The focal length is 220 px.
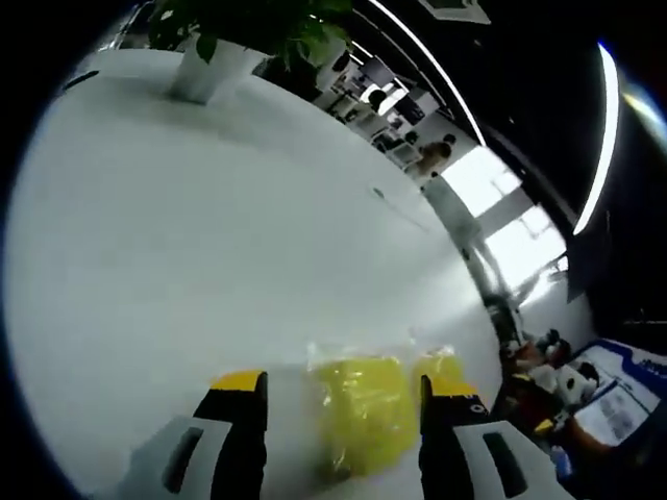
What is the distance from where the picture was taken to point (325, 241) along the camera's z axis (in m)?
0.267

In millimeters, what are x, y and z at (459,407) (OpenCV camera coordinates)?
(48, 57, 71)

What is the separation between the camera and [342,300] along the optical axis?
9.11 inches

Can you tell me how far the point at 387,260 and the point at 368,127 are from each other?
102.21 inches

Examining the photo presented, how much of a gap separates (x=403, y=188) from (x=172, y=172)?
2.720 ft

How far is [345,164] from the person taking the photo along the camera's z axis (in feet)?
1.612

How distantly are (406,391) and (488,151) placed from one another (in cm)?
600.0

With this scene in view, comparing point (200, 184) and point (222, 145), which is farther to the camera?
point (222, 145)

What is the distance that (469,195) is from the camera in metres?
4.373

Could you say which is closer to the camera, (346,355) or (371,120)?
(346,355)

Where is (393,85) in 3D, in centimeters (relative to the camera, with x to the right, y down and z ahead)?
(136.0, -519.9, 443.6)

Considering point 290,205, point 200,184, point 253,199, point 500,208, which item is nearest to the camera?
point 200,184

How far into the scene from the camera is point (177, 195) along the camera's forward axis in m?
0.149

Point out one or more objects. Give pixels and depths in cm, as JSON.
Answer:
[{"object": "flat square block", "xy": [359, 417], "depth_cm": 11.8}, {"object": "table", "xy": [188, 208], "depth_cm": 15.2}, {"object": "rounder block", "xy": [437, 367], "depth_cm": 22.3}]

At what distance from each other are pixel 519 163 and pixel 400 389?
211.95 inches

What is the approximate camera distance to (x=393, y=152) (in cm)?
279.8

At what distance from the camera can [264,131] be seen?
316 mm

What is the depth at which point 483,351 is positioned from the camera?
0.513m
